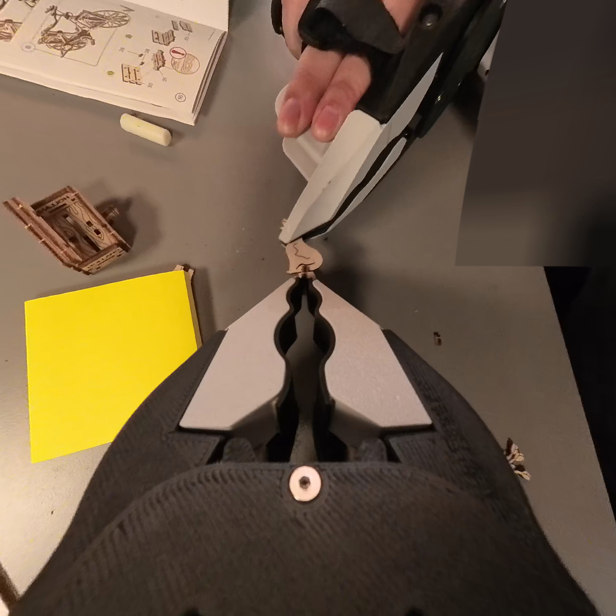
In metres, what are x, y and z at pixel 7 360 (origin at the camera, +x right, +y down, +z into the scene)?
(-0.149, 0.026, 0.128)

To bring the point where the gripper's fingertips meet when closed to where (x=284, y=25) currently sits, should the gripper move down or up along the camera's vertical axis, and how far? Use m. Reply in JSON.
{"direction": "up", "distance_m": 0.137}

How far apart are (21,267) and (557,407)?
1.060ft

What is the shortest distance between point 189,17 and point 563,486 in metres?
0.398

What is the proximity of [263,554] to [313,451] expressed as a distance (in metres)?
0.104

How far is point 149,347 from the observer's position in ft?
0.430

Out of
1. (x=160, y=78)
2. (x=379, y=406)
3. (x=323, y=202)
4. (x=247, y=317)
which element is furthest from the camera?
(x=160, y=78)

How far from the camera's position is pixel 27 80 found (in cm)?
16.2

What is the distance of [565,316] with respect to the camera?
0.217 meters

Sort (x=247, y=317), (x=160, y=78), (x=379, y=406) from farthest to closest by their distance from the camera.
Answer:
(x=160, y=78), (x=247, y=317), (x=379, y=406)

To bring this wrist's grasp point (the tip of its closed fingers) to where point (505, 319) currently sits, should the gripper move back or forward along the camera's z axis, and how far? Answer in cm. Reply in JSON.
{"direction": "forward", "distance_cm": 1.9}

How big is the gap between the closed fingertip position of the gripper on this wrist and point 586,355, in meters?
0.206

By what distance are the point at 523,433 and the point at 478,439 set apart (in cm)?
13.6

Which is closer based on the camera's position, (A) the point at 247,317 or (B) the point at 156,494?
(B) the point at 156,494

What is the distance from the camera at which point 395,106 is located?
10.5cm

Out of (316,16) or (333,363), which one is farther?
(316,16)

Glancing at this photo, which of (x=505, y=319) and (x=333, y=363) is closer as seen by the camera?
(x=333, y=363)

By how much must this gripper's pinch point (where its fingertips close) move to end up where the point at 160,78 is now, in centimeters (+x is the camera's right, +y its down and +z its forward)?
(-9.6, -13.4, 1.6)

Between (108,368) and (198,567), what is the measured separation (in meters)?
0.119

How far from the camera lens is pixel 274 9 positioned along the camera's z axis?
0.145m

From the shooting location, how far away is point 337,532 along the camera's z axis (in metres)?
0.044

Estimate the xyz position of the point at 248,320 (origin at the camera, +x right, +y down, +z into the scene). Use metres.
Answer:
(-0.023, 0.005, 0.101)

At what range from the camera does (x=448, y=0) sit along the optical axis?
9.4 centimetres

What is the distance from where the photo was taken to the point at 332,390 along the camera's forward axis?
0.073 metres

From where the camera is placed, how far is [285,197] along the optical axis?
0.560ft

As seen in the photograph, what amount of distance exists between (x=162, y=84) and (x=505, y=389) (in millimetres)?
291

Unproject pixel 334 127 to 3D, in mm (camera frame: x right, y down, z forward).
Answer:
(12, -81, 115)
